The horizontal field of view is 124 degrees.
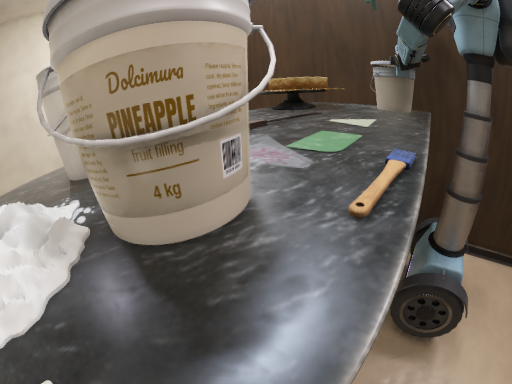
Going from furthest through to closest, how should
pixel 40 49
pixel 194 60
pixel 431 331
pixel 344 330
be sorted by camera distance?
pixel 40 49 > pixel 431 331 > pixel 194 60 > pixel 344 330

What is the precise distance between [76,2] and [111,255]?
188 mm

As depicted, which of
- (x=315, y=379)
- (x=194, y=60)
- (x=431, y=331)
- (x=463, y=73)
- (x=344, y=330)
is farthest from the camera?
(x=463, y=73)

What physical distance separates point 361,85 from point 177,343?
159.6cm

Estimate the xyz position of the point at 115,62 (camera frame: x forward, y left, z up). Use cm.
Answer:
(10.8, 8.3, 7.6)

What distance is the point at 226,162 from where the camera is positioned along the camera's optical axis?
6.93 inches

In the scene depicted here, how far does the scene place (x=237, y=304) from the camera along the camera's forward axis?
0.12 meters

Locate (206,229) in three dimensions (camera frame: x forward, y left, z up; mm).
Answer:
(183, 39, -30)

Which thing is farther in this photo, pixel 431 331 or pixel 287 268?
pixel 431 331

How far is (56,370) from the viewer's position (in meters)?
0.07

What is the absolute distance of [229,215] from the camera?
19.6cm

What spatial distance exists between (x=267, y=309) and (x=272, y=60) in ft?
0.59

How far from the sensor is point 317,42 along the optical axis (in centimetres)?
136.3

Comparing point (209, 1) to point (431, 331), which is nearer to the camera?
point (209, 1)

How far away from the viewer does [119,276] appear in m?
0.14

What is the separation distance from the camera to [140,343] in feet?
0.31

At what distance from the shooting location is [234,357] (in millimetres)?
90

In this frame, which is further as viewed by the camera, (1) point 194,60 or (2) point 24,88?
(2) point 24,88

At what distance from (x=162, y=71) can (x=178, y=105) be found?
2.4 centimetres

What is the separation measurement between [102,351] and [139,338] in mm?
24

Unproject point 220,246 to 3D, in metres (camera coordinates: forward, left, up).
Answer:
(0.169, 0.026, -0.040)

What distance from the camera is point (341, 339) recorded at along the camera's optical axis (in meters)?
0.09

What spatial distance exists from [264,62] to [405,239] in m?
1.89
